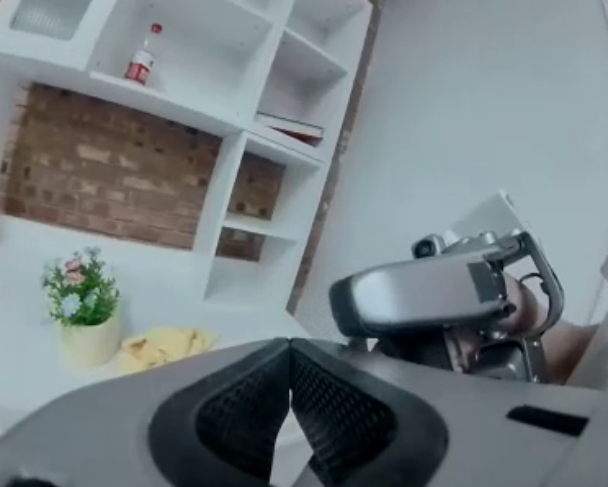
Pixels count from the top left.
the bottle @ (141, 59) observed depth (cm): 48
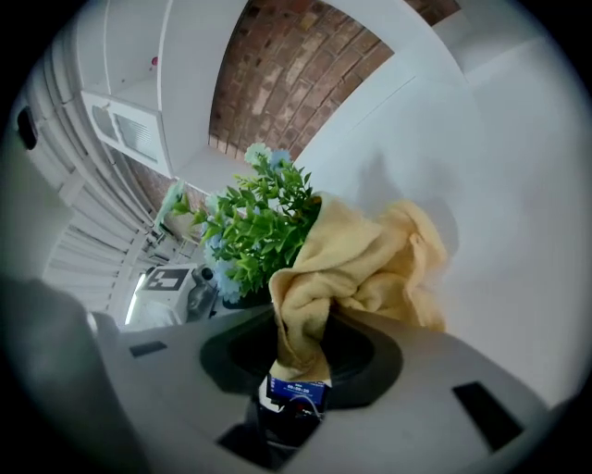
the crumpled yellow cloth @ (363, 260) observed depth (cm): 10
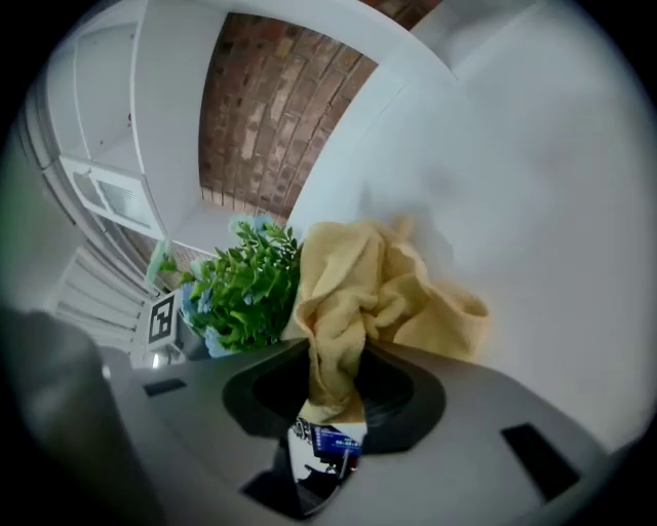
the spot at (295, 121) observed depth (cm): 39
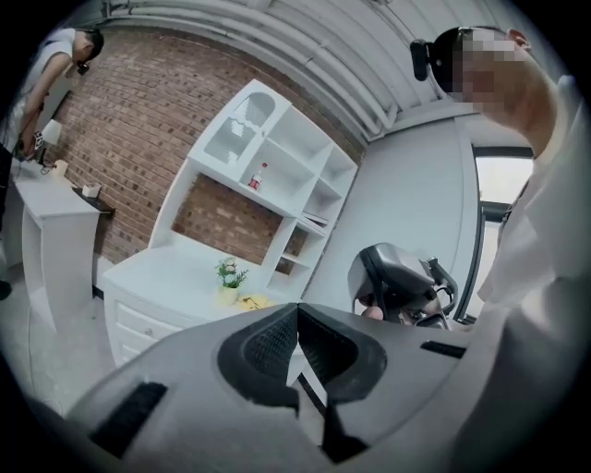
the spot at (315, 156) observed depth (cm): 105
